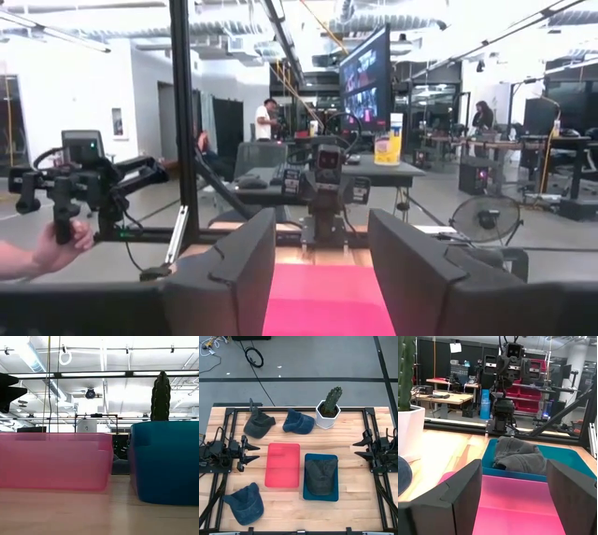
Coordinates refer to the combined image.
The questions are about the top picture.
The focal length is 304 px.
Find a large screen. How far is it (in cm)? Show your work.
Pixel: (363, 67)
Endpoints: (365, 40), (365, 128)
Apparent size = 128 − 40 = 88 px
Actual size ≈ 36.2 cm
Distance = focal length × actual size / apparent size = 304 × 36.2 / 88 = 125.1 cm
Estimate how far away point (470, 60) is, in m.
4.826
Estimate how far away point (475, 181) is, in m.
4.184
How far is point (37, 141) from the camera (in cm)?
440.5
